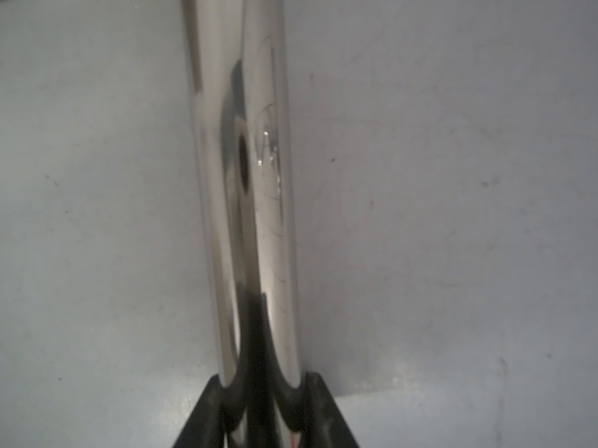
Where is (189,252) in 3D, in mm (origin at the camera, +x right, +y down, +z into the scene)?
(-35, 9, 90)

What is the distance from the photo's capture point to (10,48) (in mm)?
79

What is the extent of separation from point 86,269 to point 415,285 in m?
0.105

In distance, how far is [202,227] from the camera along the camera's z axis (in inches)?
3.47

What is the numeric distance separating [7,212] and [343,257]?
0.359 feet

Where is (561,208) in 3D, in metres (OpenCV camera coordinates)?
(0.071, -0.004, 0.090)

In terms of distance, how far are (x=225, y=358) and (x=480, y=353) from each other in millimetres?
78

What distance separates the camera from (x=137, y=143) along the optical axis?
0.275 ft

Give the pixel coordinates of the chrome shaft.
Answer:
(247, 166)

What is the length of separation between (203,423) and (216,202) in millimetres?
52

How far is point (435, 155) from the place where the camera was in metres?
0.087

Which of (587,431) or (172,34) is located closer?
(172,34)

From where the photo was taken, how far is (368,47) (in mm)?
82

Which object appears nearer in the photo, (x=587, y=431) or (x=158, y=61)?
(x=158, y=61)

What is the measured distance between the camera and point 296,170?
0.086 metres

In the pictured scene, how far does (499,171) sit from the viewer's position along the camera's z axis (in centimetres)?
8.8

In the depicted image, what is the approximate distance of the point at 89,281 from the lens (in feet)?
0.297
